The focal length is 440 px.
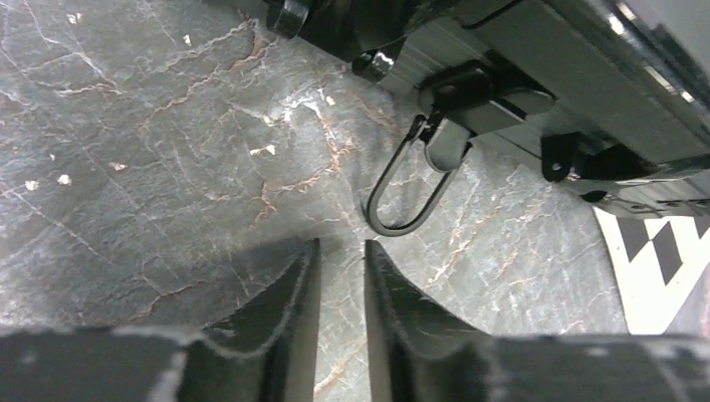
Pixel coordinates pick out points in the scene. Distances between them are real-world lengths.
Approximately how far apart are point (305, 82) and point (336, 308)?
8.2 cm

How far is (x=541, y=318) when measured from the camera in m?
0.224

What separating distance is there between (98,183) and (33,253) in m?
0.024

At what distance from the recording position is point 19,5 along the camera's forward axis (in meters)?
0.111

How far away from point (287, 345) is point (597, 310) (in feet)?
0.801

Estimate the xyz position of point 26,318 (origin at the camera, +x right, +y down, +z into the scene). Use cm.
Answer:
(-8.3, 2.9, 10.7)

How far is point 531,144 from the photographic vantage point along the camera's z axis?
0.597 ft

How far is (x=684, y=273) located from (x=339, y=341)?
0.302 meters

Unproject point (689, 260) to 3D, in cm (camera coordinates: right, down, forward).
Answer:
(25.4, 4.5, 33.1)

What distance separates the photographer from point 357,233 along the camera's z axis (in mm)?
165

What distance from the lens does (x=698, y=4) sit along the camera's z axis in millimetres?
107

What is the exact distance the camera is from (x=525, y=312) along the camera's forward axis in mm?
218

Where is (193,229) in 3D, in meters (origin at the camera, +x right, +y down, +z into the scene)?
(-0.049, 0.009, 0.131)

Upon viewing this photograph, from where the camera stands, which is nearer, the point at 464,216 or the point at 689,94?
the point at 689,94

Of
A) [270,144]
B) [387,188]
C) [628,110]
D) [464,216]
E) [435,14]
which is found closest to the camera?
[435,14]

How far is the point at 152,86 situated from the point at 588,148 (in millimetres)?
152

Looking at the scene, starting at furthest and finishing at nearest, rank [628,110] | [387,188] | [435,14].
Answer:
[387,188] → [628,110] → [435,14]

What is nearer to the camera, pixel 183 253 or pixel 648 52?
pixel 648 52

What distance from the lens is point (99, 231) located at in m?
0.117

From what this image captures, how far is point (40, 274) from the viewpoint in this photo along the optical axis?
0.109 meters

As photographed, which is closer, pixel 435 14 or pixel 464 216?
pixel 435 14

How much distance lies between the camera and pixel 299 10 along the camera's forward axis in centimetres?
10.3

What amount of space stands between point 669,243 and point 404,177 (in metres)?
0.250
